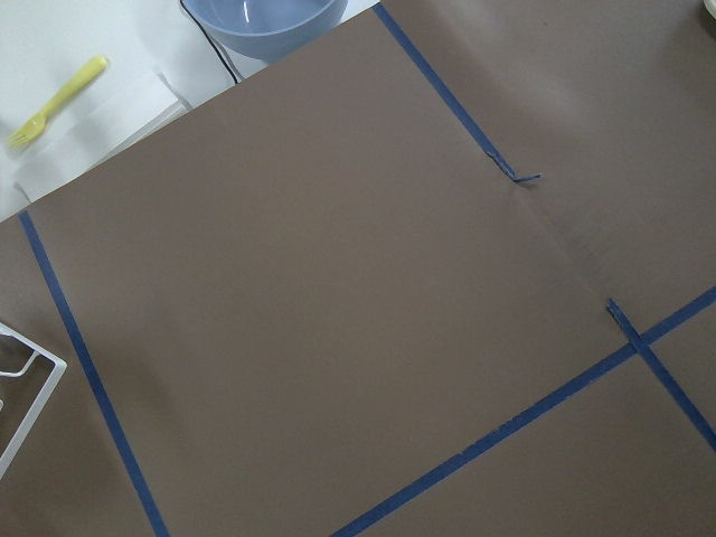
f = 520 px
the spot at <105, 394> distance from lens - 444 mm.
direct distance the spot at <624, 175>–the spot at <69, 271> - 499 mm.
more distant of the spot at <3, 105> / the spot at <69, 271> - The spot at <3, 105>.
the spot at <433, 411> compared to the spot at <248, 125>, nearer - The spot at <433, 411>.
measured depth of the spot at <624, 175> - 441 mm.
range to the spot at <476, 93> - 473 mm.
